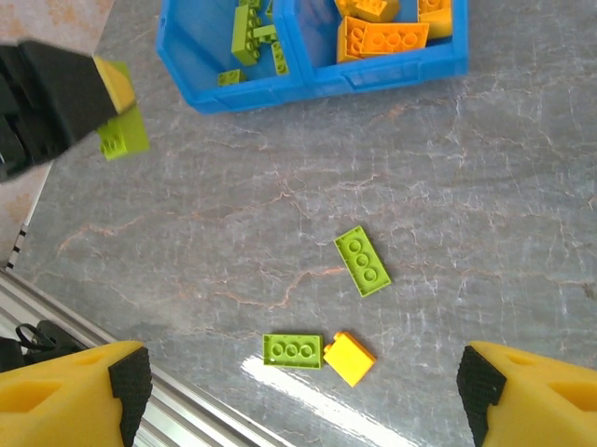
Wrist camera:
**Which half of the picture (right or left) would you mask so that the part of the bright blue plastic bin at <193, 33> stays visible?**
right

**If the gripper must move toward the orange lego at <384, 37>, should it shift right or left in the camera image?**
right

